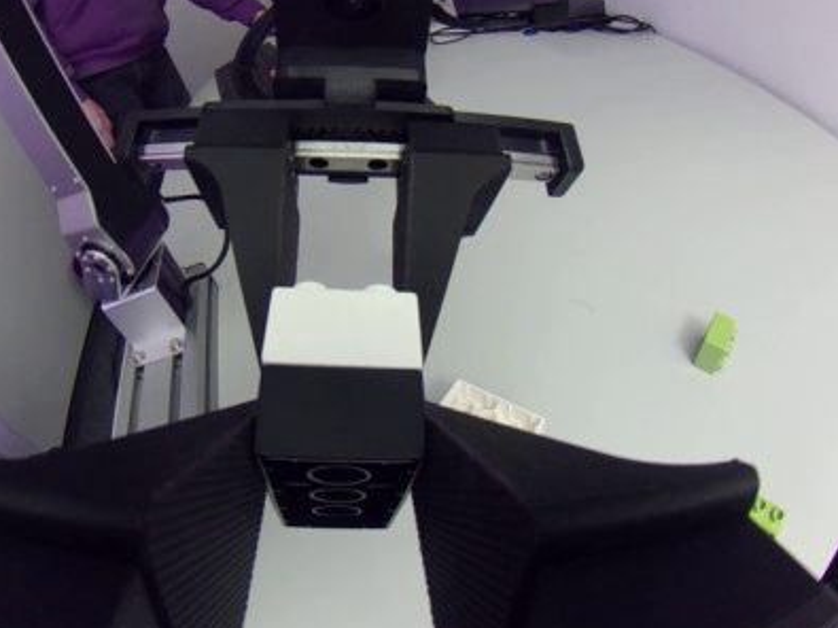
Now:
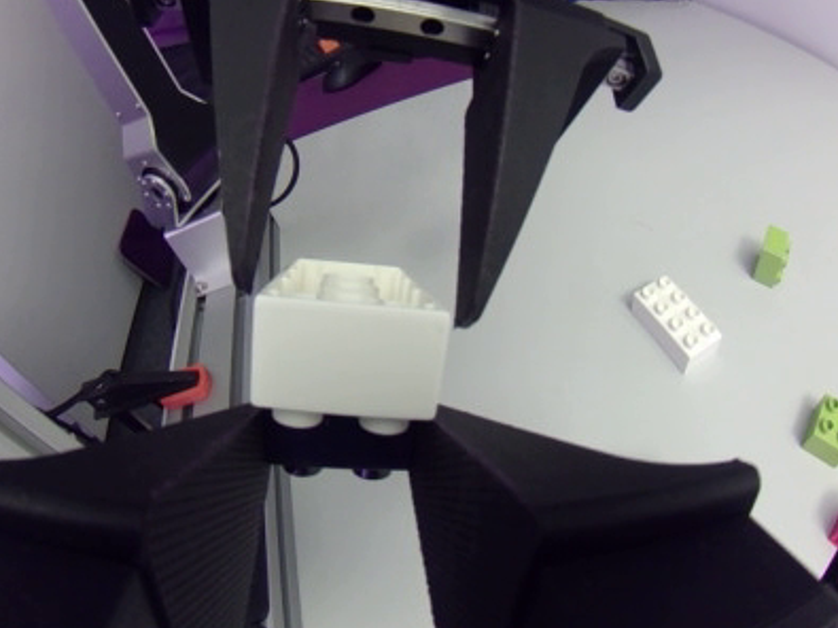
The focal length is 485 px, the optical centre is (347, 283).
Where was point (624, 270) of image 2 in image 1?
[561, 351]
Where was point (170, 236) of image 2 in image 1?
[108, 308]
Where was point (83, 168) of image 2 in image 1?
[37, 185]
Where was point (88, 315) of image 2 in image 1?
[40, 335]
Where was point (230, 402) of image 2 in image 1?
hidden
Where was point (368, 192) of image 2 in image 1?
[308, 250]
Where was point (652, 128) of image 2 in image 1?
[603, 187]
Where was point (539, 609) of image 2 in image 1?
on the gripper
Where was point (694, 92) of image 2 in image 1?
[651, 144]
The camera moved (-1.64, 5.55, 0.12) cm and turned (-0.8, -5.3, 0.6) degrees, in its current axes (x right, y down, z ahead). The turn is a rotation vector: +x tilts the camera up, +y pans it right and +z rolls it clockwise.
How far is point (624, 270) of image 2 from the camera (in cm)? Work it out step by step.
Same point in image 1: (561, 351)
Lens distortion: too large to triangulate
Estimated depth ≈ 31.9 cm
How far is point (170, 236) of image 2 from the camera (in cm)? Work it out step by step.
Same point in image 1: (108, 308)
Lens distortion: too large to triangulate
Estimated depth ≈ 39.0 cm
